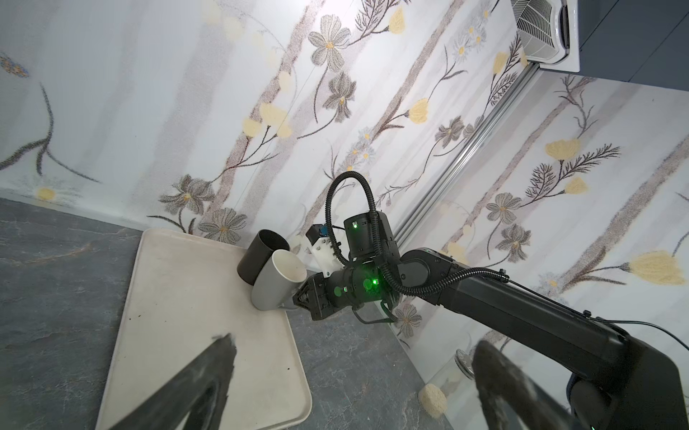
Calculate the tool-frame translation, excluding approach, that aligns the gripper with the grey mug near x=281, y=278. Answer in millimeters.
129 millimeters to the left, 217 millimeters down
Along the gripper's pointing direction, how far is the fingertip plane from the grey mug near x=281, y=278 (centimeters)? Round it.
29 centimeters
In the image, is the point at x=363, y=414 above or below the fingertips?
below
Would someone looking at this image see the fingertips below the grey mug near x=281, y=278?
yes
